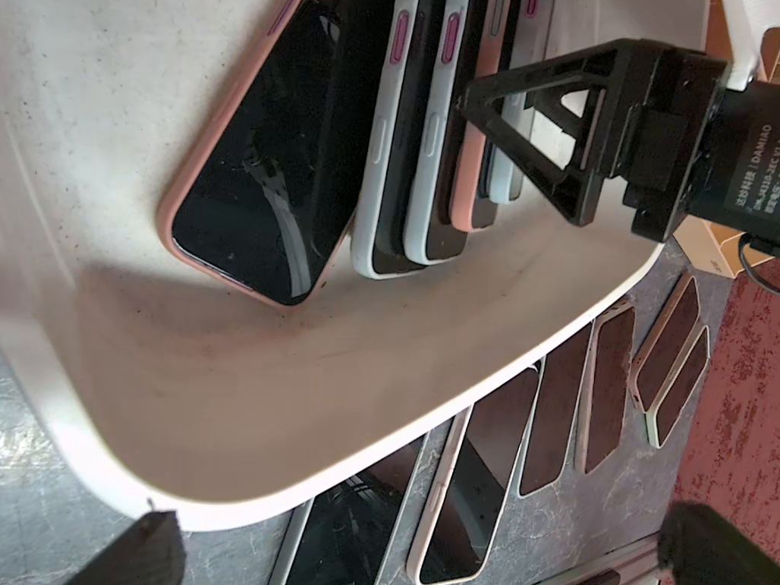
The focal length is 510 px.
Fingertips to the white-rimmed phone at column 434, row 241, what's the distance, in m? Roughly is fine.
0.17 metres.

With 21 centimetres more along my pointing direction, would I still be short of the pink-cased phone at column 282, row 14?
No.

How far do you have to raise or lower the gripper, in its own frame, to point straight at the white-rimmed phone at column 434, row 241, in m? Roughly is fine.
Down by 0.03 metres.

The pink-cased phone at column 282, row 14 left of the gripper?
Yes.

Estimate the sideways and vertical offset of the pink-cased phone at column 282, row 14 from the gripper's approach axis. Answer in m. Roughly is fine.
Left by 0.06 metres, then up by 0.07 metres.

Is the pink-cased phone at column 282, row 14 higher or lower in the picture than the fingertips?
Higher.

